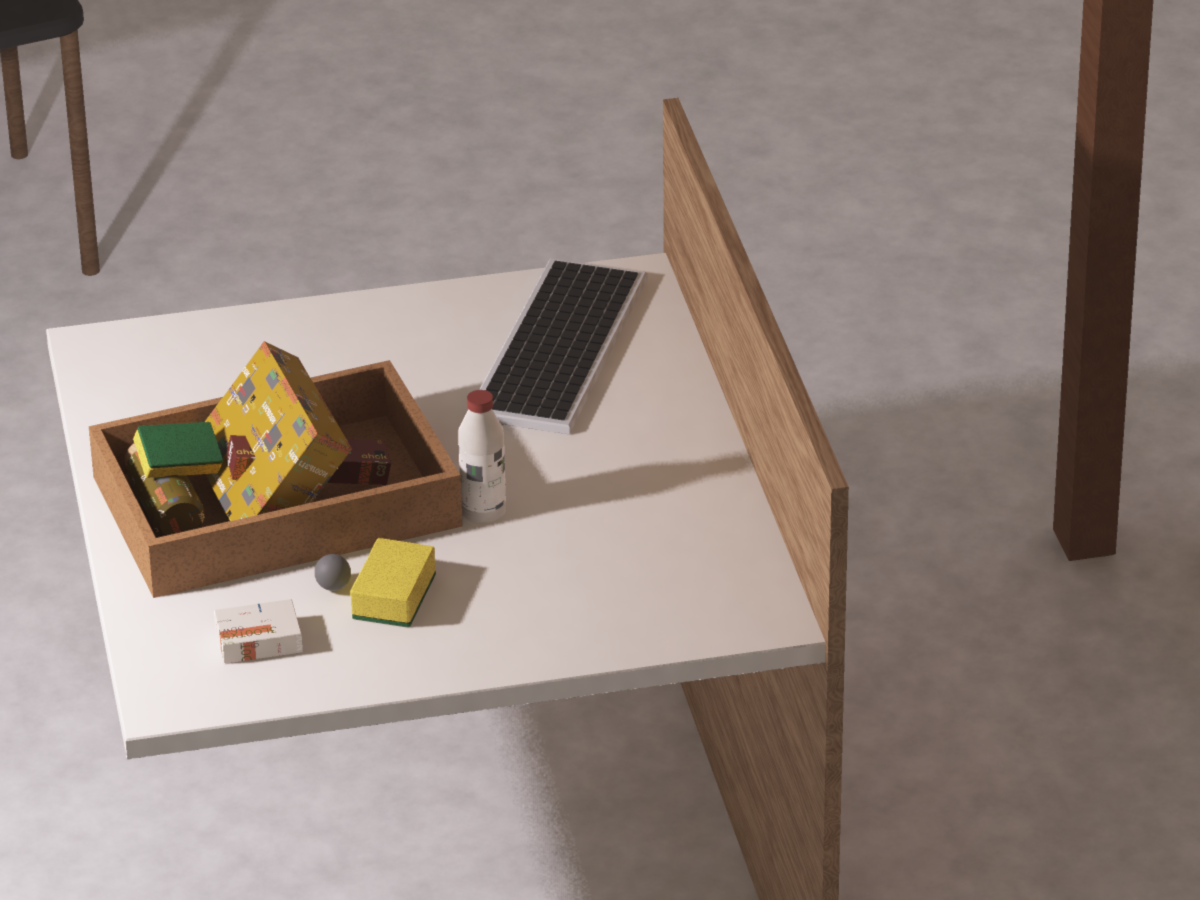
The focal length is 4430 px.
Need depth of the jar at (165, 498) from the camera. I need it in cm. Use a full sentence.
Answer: From the viewpoint of this photo, the jar at (165, 498) is 519 centimeters away.
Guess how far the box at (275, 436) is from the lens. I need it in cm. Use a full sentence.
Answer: The scene depth at the box at (275, 436) is 519 centimeters.
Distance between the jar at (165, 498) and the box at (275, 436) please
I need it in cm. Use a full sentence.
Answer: Going straight from the jar at (165, 498) to the box at (275, 436) covers 15 centimeters.
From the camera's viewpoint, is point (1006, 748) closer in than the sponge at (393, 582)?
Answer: No.
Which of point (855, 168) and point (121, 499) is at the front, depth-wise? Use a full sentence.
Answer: Looking at point (855, 168) and point (121, 499), what sits nearer the lens is point (121, 499).
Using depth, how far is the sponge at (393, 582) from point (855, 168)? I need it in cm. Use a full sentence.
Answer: In the real scene, the sponge at (393, 582) and point (855, 168) are separated by 222 centimeters, point to point.
